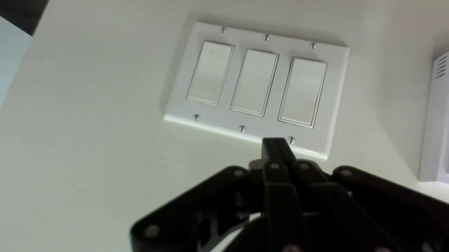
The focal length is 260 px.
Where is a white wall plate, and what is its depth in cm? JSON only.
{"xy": [257, 86], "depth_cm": 25.5}
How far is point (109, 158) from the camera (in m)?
0.26
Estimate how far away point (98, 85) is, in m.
0.28
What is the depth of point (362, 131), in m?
0.24
